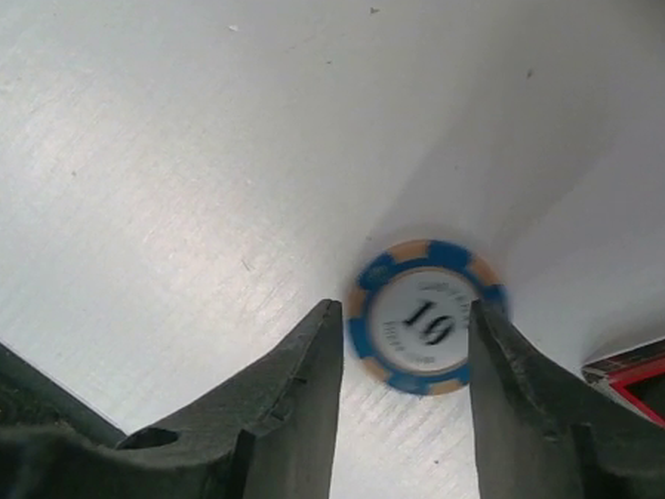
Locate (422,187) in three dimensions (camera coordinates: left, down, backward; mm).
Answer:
(-22, -15, -149)

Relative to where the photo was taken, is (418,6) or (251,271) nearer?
(418,6)

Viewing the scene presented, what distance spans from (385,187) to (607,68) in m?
0.057

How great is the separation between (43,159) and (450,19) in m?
0.099

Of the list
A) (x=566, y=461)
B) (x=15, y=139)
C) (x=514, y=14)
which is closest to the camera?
(x=566, y=461)

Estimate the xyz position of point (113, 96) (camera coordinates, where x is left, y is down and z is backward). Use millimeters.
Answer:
(49, -35, -152)

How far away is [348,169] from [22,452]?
0.120 m

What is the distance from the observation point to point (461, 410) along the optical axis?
6.41 inches

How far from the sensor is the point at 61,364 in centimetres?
17.2

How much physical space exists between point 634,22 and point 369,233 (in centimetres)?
7.7

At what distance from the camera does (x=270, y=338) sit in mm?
163

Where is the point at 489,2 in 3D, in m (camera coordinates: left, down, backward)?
(-0.035, -0.054, -0.136)

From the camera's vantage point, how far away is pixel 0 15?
15.0 cm

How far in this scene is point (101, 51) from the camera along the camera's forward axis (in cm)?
14.9

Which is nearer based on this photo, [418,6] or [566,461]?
[566,461]

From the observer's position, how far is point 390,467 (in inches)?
6.67

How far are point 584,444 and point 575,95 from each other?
9.5 centimetres

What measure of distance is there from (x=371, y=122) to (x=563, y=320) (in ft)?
0.222

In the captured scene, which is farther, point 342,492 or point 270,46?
point 342,492

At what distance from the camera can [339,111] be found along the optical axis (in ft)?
0.480

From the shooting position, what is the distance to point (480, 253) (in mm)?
151

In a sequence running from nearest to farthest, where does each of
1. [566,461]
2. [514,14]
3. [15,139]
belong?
[566,461] → [514,14] → [15,139]

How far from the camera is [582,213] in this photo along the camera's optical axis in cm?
14.6
